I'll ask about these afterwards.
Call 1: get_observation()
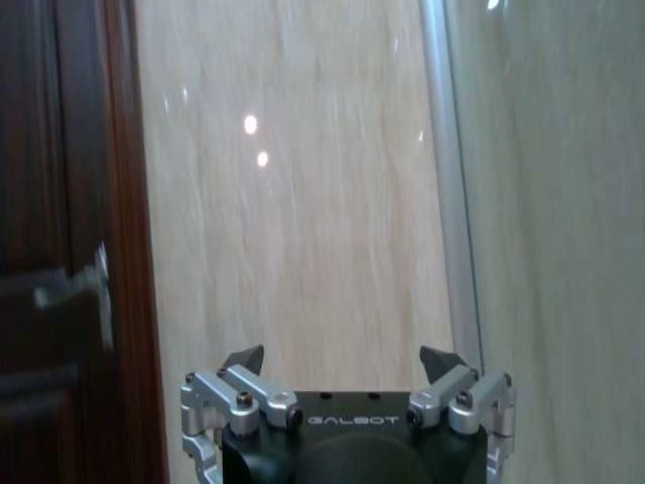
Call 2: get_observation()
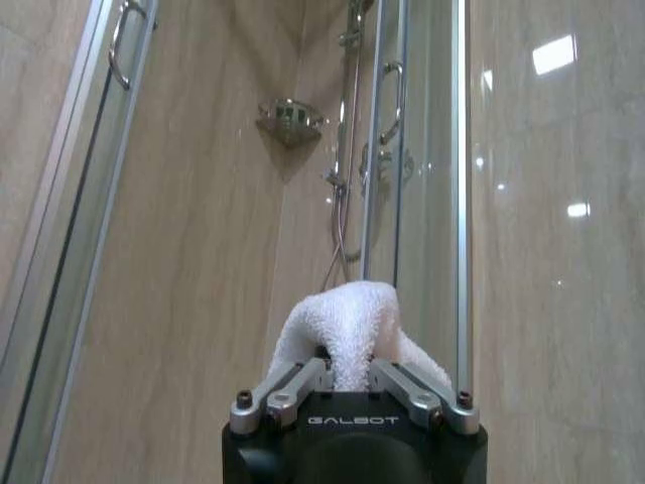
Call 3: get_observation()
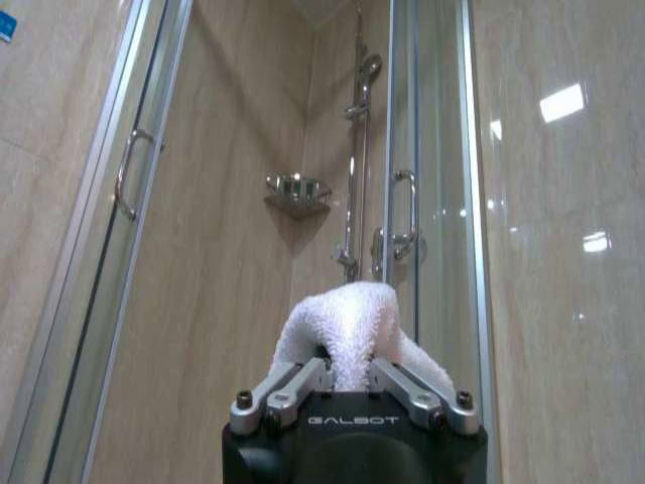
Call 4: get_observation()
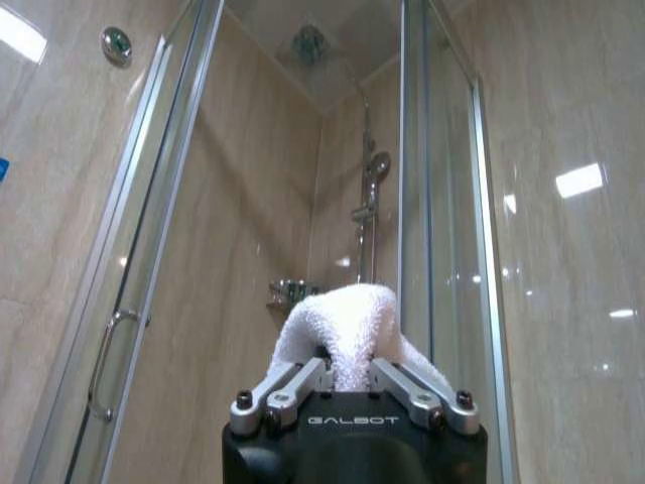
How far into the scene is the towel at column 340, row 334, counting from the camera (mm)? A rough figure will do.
194
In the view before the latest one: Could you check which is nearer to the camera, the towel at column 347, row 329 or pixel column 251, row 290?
towel at column 347, row 329
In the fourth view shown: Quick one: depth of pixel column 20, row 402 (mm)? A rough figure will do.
843
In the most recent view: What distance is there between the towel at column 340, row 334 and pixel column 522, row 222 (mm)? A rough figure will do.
1008
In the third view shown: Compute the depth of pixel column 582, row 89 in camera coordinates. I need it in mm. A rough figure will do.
937
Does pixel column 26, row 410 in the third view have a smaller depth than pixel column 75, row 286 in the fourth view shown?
Yes
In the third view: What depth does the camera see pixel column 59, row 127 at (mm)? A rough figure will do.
992
